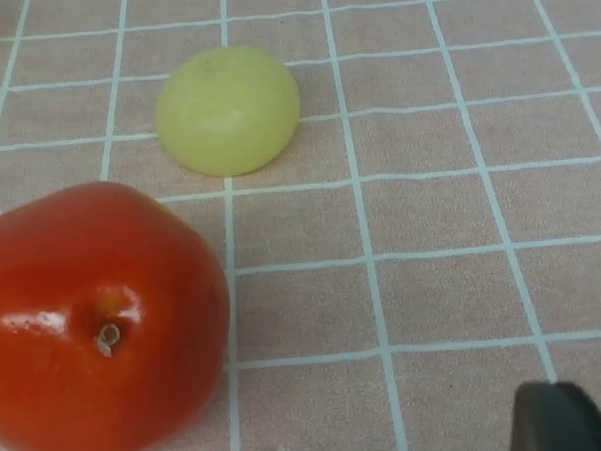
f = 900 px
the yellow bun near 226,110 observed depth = 32 cm.
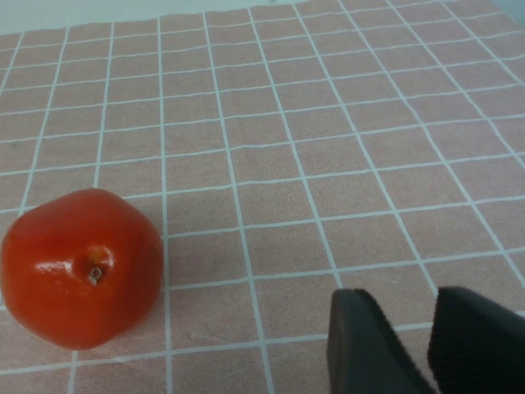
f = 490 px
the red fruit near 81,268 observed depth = 21 cm.
